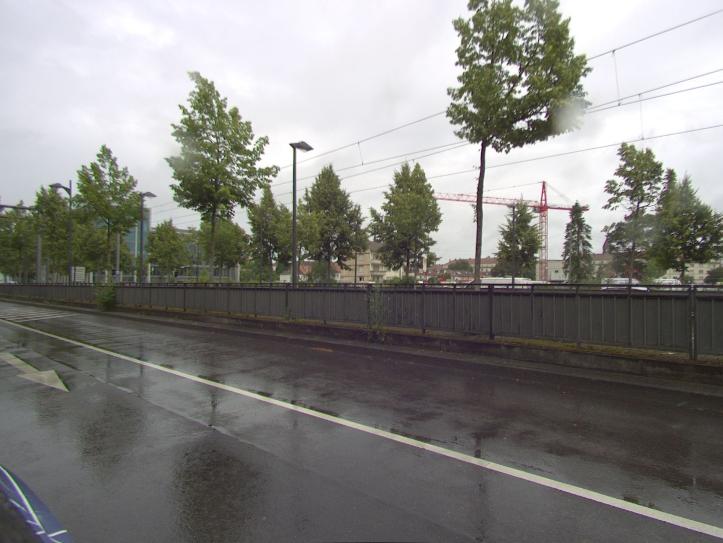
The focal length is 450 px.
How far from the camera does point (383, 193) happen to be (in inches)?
1463

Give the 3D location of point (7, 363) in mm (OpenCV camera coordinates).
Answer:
(-6197, 1569, 8153)

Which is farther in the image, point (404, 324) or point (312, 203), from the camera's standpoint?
point (312, 203)

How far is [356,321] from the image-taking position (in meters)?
9.79

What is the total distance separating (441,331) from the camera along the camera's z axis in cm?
865

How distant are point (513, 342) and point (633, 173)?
12.2m

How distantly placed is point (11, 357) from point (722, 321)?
11.6 meters

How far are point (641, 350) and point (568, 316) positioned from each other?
3.39 ft

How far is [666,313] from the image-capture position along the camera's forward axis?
5.79 m

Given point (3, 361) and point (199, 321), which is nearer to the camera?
point (3, 361)

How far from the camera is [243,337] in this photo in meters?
11.5

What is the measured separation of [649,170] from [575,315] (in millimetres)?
12872

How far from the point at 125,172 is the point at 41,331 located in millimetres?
11689

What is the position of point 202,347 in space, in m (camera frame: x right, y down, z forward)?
(-5.00, 2.33, 14.40)

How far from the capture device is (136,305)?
1839 cm

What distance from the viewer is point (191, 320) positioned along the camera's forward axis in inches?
579

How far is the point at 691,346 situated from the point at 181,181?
13792 mm

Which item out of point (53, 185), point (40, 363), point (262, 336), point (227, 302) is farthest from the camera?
point (53, 185)

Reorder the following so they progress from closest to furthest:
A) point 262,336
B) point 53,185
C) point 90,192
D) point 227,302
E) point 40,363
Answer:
point 40,363 → point 262,336 → point 227,302 → point 90,192 → point 53,185

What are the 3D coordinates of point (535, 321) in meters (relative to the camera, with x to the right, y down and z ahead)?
(2.75, 0.78, 7.05)

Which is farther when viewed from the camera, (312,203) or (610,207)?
(312,203)

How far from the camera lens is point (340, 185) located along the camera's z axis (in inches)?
1805

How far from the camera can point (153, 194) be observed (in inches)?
744
